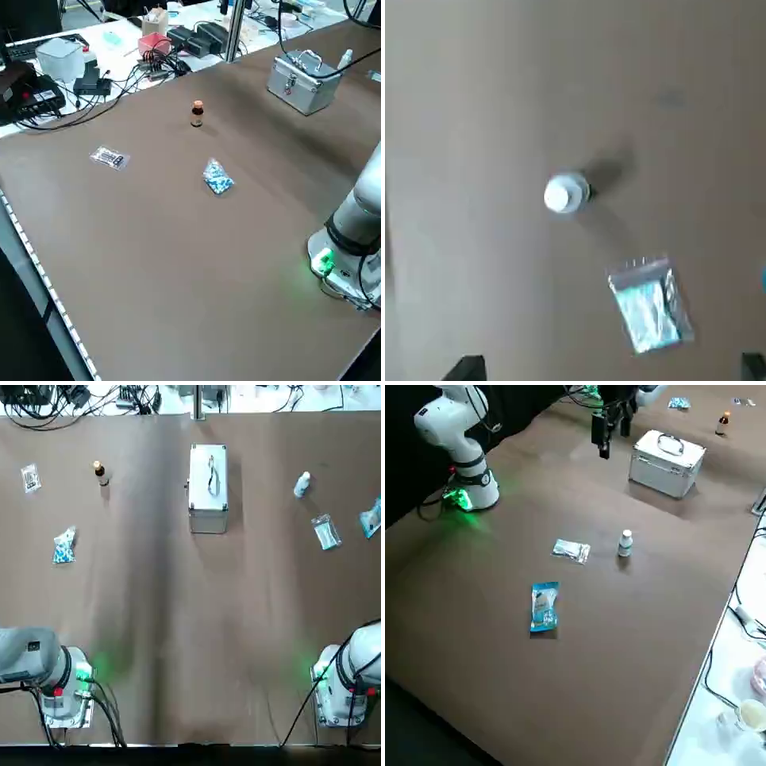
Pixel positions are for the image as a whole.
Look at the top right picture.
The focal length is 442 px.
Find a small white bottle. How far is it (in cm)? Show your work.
Pixel: (565, 192)
Endpoints: (556, 175), (578, 210)
Size in the image = √((578 - 556)² + (210 - 175)²) = 41 px
Real size ≈ 4.9 cm
Depth = focal length · real size / size in the image = 442 · 4.9 / 41 = 52.8 cm
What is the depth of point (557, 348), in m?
0.627
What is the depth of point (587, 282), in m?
0.614
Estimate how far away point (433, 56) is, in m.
0.594
